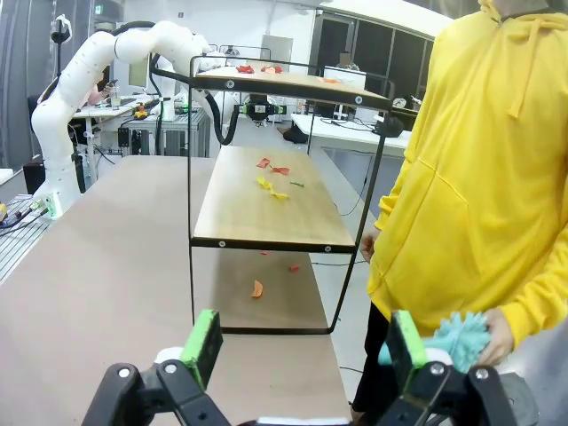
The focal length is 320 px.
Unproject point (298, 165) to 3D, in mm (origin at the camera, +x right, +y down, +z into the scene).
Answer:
(31, -109, 636)

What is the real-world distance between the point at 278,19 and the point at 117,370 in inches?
210.92

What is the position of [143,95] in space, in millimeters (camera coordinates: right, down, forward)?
(-1538, -1370, 3119)

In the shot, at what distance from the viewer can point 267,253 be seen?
63.6cm

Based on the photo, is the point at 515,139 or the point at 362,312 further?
the point at 362,312

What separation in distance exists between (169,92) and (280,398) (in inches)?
107.97

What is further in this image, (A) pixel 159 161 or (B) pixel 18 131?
(B) pixel 18 131

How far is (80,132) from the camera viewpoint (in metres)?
2.336

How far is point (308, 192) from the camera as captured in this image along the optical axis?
20.35 inches

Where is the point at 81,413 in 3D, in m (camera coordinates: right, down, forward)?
(-0.241, 0.231, 0.278)

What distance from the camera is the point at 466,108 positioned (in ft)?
1.484

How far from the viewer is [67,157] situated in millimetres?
849

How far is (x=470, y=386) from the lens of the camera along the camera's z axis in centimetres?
7.8

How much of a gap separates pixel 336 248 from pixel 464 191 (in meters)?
0.268

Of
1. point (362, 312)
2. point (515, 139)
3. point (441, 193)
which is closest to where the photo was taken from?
point (515, 139)

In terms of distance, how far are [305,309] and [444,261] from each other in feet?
0.862

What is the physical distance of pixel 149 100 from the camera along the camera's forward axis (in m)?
2.741

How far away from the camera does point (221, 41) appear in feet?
15.188

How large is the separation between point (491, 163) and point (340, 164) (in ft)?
10.790

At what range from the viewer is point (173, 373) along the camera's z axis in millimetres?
90

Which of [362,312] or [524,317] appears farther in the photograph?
[362,312]

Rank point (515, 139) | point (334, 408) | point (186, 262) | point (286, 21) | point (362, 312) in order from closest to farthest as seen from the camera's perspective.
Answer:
point (334, 408)
point (515, 139)
point (186, 262)
point (362, 312)
point (286, 21)

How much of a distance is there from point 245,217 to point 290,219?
0.060 metres
